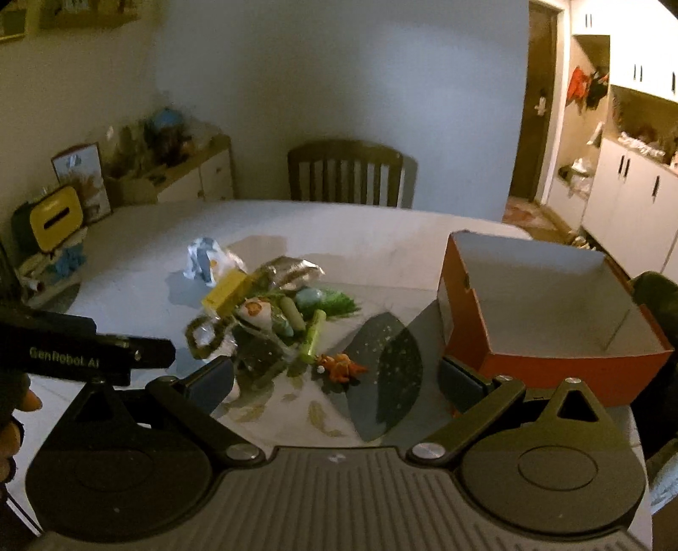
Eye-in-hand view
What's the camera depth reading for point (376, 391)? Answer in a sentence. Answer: I'd say 318 millimetres.
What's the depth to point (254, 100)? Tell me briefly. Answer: About 1102 millimetres.
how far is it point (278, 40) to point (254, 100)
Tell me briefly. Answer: Close to 274 millimetres.
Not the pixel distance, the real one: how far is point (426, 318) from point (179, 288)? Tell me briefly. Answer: approx 372 millimetres
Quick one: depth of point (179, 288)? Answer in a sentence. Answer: It's about 456 millimetres away.
